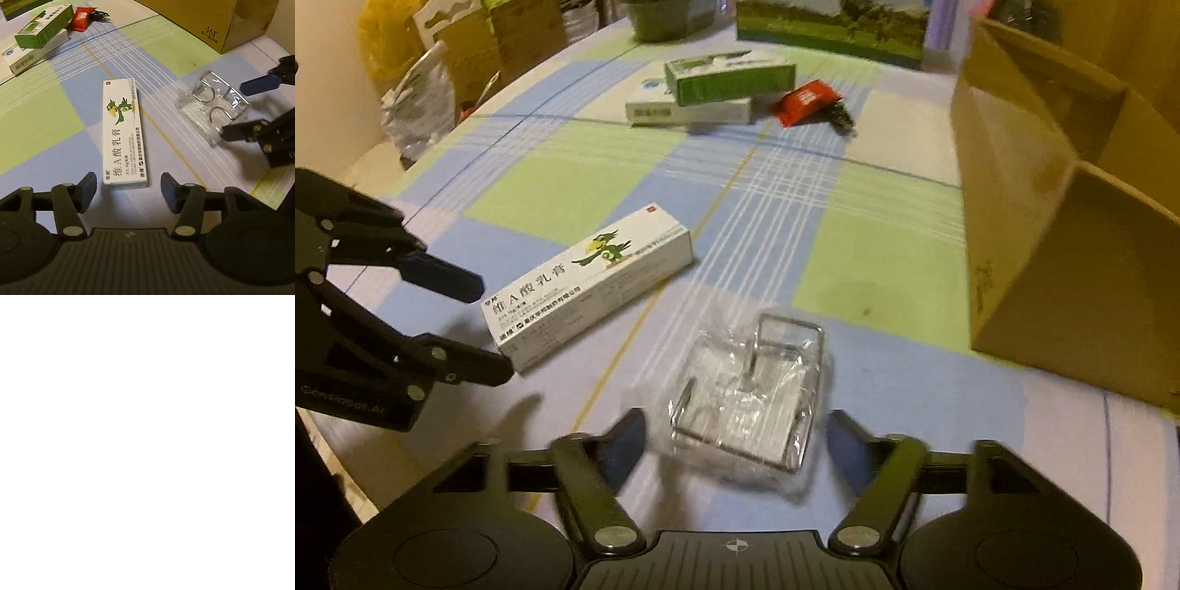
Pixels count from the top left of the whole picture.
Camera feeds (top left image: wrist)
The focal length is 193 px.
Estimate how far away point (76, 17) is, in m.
0.33
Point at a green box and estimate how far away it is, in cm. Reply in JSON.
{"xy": [43, 26], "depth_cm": 26.1}
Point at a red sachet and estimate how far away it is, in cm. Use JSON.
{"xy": [80, 18], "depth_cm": 32.6}
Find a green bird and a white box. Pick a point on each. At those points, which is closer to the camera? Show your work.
Green bird: pixel (124, 107), depth ≈ 20.5 cm
White box: pixel (35, 53), depth ≈ 28.6 cm
Comparison: 20.5 < 28.6
Closer to the camera: green bird
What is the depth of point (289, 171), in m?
0.18
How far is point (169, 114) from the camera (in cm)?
23.2
